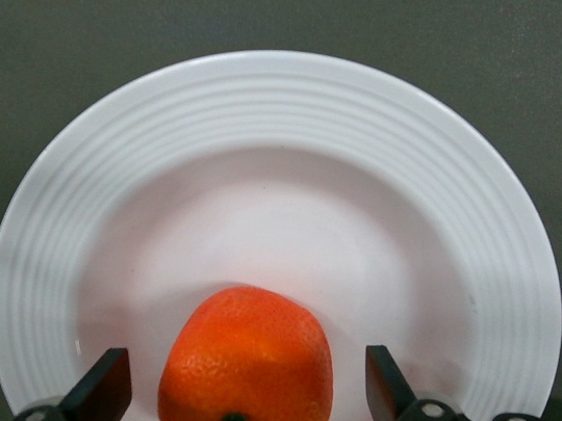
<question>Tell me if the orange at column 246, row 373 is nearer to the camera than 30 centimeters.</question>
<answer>yes</answer>
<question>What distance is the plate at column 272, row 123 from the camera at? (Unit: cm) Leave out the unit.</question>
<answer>14.0</answer>
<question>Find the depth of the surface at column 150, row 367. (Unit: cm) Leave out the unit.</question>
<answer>17.3</answer>
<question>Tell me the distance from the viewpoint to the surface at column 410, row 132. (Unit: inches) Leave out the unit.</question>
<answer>5.4</answer>
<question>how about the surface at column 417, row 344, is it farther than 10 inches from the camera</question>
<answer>no</answer>
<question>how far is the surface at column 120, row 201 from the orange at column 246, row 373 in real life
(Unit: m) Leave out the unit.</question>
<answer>0.077</answer>
